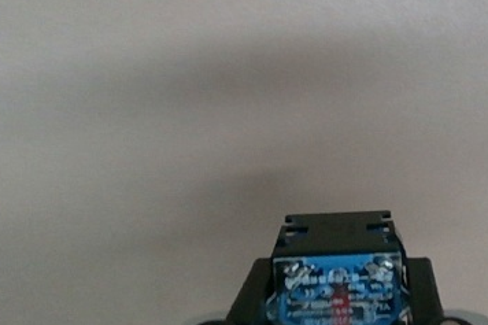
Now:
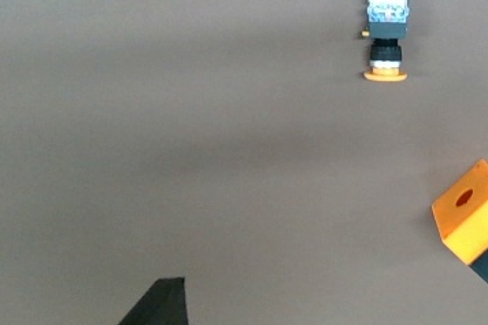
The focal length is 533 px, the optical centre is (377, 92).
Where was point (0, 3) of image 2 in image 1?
out of view
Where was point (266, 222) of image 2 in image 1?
out of view
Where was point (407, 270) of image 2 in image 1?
out of view
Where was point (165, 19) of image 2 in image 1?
[31, 285]
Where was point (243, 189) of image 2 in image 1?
out of view
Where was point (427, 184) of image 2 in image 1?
out of view
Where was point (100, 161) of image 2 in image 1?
out of view
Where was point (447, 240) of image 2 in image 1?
out of view
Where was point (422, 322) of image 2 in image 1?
out of view
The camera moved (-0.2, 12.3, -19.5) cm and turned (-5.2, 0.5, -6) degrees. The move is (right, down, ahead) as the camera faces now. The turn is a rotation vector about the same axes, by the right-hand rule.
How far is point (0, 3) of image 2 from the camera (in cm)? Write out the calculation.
In image 1: out of view, so can't triangulate
Estimated depth ≈ 47.0 cm
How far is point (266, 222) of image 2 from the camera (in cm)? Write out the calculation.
In image 1: out of view, so can't triangulate
Estimated depth ≈ 52.8 cm
